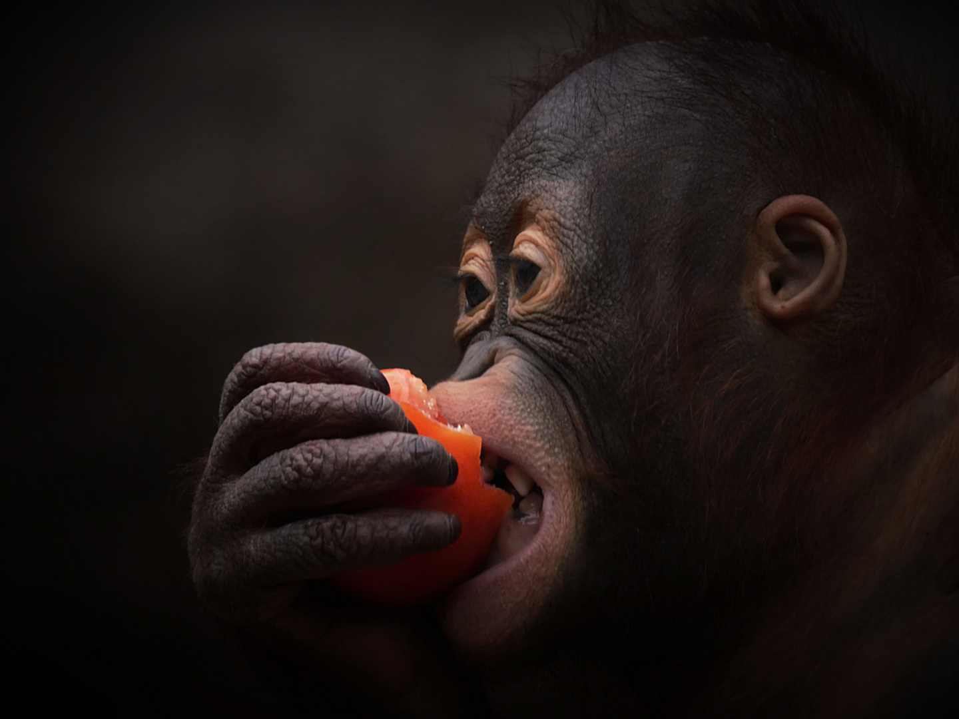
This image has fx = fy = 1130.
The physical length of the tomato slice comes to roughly 6 centimeters.
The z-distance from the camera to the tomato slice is 31 centimeters.
